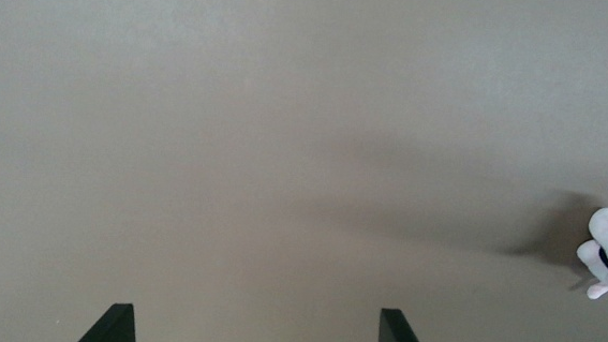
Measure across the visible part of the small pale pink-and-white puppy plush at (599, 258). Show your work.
Real size ~ 13.4 cm
Edge pixels: (599, 209), (599, 296)
Size in pixels = 296 - 209 = 87 px
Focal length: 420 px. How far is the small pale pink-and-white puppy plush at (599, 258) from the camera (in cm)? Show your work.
Depth = focal length * real size / size in pixels = 420 * 13.4 / 87 = 64.7 cm
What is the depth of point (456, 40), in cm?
58.0
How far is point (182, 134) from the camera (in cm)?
61.5
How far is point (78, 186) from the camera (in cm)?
63.4
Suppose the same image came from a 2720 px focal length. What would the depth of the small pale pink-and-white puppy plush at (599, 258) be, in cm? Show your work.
Depth = focal length * real size / size in pixels = 2720 * 13.4 / 87 = 418.9 cm
